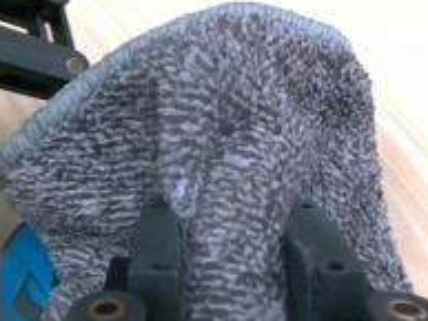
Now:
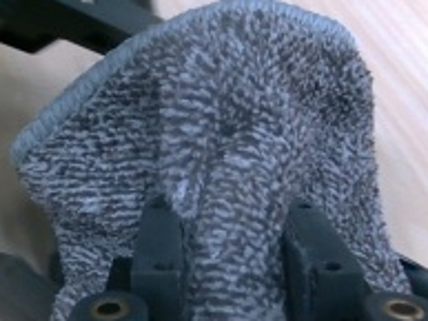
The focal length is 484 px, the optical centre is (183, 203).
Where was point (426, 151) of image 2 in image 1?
[395, 165]
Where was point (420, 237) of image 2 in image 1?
hidden
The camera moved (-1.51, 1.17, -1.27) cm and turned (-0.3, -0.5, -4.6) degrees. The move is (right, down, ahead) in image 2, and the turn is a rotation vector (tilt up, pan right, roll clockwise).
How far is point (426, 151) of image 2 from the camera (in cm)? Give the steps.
Match in image 1: (395, 165)
Lens distortion: small
With the camera's turn undone = (395, 165) rotated by (0.3, 0.5, 4.6) degrees = (403, 180)
Parallax in y = 180 − 151 = 29 px
Pixels from centre = 180 − 203 = -23 px
Depth = (focal length × move down − pixels from centre × move ahead) ÷ parallax = (484 × 1.17 − (-23) × (-1.27)) ÷ 29 = (566.28 − 29.21) ÷ 29 = 537.07 ÷ 29 = 18.5 cm
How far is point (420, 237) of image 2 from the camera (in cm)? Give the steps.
Match in image 1: hidden, so can't triangulate
Estimated depth ≈ 16.8 cm
